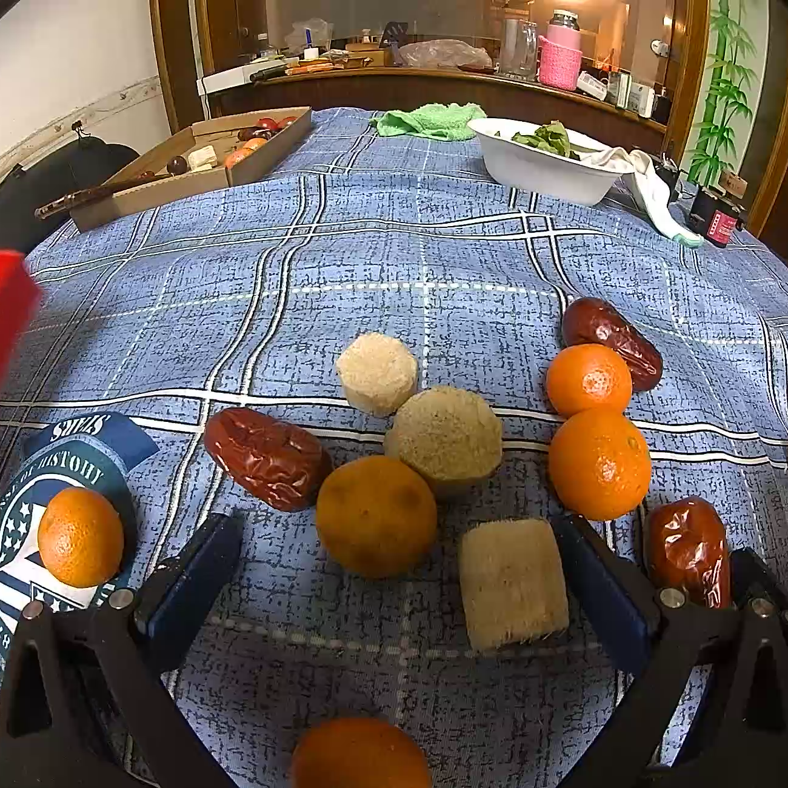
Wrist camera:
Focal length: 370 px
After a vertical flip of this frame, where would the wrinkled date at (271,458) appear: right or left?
left
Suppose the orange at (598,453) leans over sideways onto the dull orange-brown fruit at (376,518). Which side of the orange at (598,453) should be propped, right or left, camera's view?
left
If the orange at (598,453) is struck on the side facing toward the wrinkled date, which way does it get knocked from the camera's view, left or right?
right
